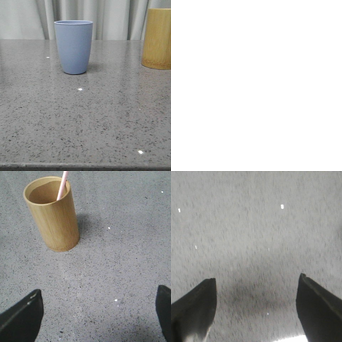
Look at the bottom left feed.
Query: How far is the yellow-brown bamboo cylinder at column 53, row 216 laterally from where the fingertips are? Use inches. Leave out the unit. Count right as positive.
Result: -3.2
Query: What advance is still needed to bring the fingertips level with the yellow-brown bamboo cylinder at column 53, row 216? Use inches. Leave out the unit.
Result: 7.9
Query: Vertically, in the gripper's view, how far is the yellow-brown bamboo cylinder at column 53, row 216 from the jaws' center line? Use inches. Leave out the unit. Count down as positive.
Result: -0.9
